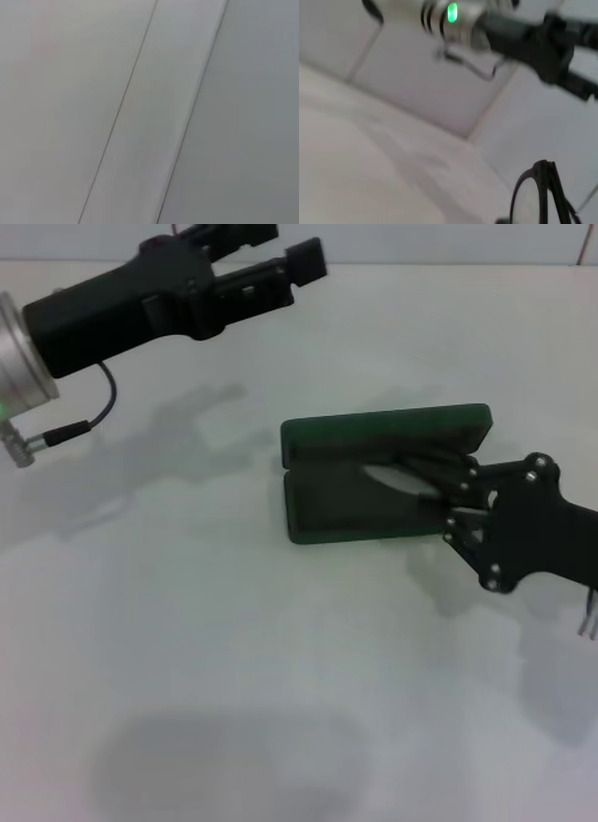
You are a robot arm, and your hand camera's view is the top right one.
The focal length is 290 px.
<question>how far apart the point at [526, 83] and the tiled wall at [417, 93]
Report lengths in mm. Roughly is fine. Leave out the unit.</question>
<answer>270</answer>
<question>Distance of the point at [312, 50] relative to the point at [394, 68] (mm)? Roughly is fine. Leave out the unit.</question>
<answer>161</answer>
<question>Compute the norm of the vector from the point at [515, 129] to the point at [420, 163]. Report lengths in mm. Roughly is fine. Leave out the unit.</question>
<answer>285</answer>
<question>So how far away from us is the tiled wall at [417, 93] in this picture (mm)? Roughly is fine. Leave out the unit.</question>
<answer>689</answer>
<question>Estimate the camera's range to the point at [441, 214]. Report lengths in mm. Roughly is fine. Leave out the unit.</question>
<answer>394</answer>
